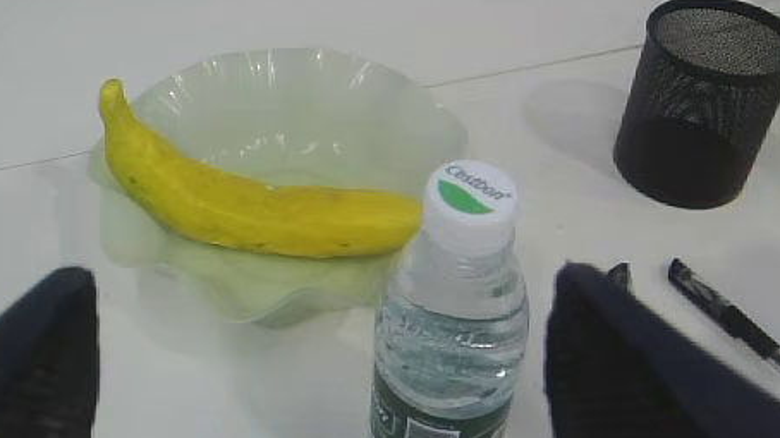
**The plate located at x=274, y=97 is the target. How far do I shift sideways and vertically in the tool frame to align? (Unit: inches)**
Move 1.1 in left and 4.9 in down.

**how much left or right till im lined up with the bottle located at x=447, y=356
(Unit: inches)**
Approximately 1.9 in right.

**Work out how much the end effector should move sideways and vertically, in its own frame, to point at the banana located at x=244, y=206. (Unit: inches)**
Move 1.6 in left and 6.1 in down.

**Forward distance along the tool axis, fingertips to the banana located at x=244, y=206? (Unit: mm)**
Something like 325 mm.

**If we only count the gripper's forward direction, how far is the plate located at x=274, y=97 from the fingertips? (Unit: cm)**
About 42.1 cm, forward only.

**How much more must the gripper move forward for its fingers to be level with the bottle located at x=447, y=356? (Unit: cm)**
The bottle located at x=447, y=356 is 15.7 cm ahead.

